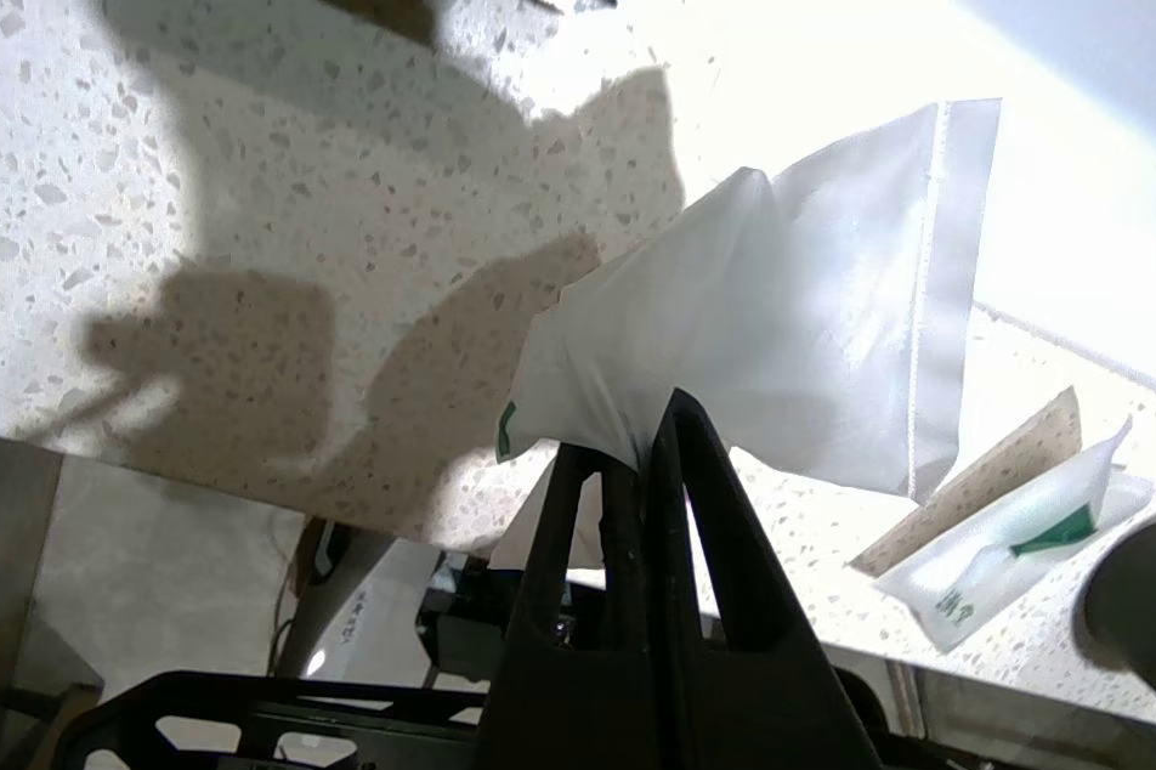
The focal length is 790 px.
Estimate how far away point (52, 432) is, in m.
0.207
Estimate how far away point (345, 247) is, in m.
0.204
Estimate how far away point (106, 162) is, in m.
0.185
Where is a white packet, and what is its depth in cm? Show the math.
Position in the image: (970, 572)
Edges: (914, 613), (1113, 471)
Apparent size = √((1113 - 914)² + (613 - 471)²) = 244 px
Real size ≈ 7.9 cm
Depth = focal length × real size / apparent size = 790 × 7.9 / 244 = 25.6 cm
